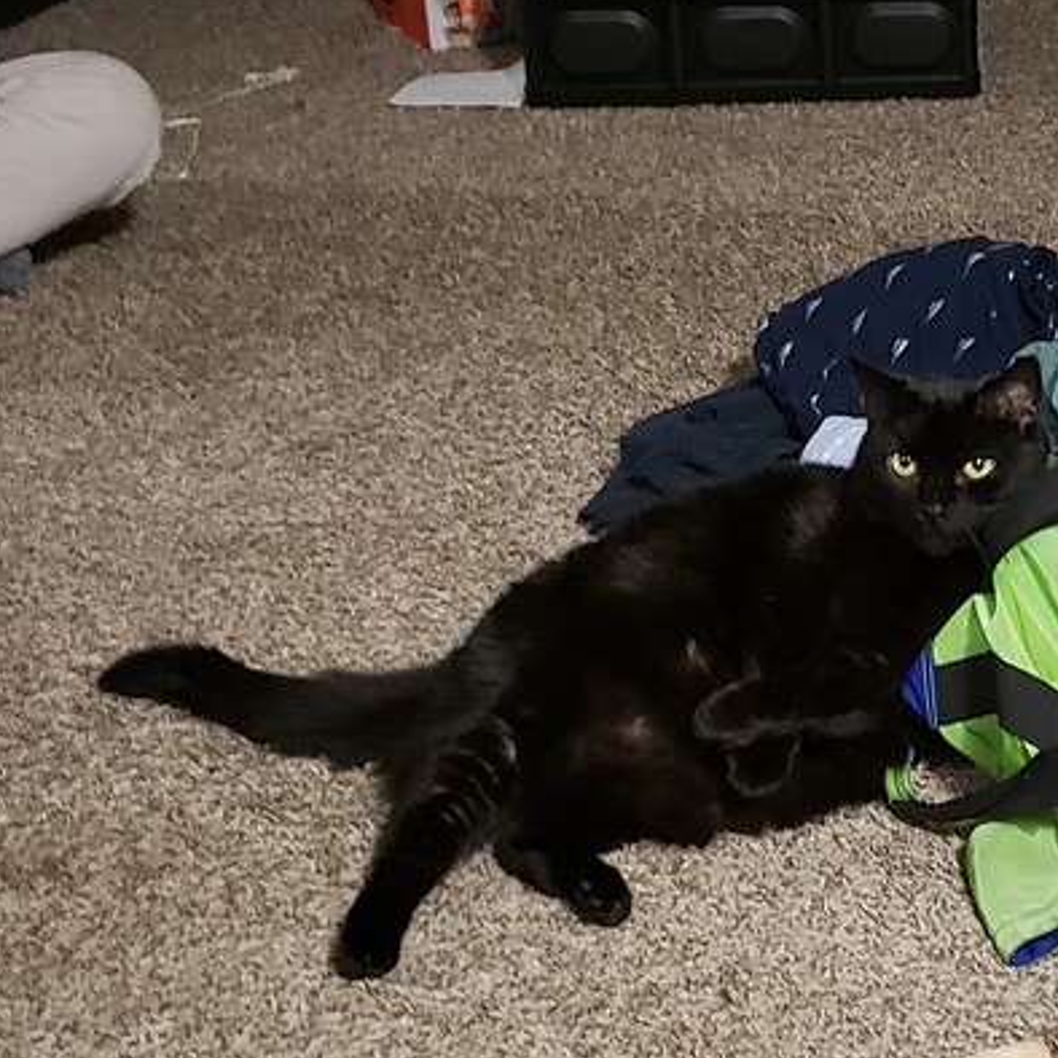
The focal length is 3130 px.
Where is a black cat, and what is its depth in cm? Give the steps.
Pixel: (656, 669)
Opposite edges: (116, 694), (1043, 460)
Apparent size = √((1043 − 116)² + (694 − 460)²) = 956 px
Physical size ≈ 67.1 cm
Depth = focal length × physical size ÷ apparent size = 3130 × 67.1 ÷ 956 = 219.7 cm
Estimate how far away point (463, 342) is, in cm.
281.8
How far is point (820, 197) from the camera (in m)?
3.08
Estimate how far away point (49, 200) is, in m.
2.87
